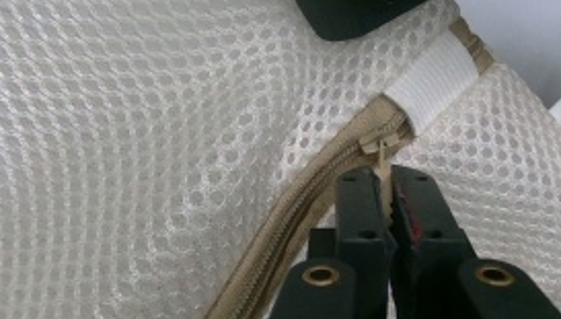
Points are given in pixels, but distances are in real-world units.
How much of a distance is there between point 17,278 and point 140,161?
0.047 metres

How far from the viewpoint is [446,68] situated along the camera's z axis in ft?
0.484

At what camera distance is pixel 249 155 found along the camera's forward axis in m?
0.143

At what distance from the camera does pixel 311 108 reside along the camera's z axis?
14.9 cm

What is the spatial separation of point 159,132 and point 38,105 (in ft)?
0.118

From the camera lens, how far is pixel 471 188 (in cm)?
14.1

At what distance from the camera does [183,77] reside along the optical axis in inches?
5.87

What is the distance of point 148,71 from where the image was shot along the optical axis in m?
0.149

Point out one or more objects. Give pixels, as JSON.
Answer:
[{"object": "white end band", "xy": [432, 81]}]

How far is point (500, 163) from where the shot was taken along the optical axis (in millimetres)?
140

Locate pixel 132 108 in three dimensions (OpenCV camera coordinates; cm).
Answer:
(-4.6, -1.6, 14.8)

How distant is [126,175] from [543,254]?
0.142 metres

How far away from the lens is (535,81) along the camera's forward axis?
0.664 ft

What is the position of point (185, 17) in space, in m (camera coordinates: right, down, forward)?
(-0.029, -0.045, 0.148)

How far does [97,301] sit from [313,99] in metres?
0.088
